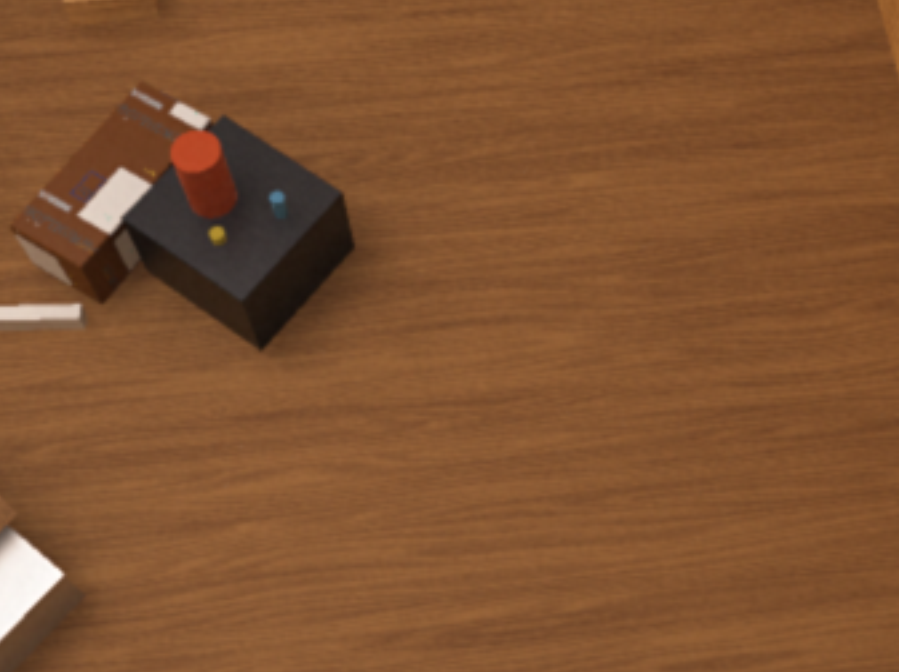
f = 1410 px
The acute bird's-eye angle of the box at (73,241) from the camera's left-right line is 57 deg.
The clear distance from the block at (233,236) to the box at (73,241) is 0.007 m.
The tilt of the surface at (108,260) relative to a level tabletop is 89 deg.
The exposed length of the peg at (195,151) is 0.046 m.
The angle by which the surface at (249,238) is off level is 0 deg.
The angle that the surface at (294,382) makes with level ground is 0 deg.
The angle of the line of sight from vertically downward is 25 deg.
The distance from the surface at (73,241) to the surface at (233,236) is 0.090 m.
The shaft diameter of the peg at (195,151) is 0.025 m.
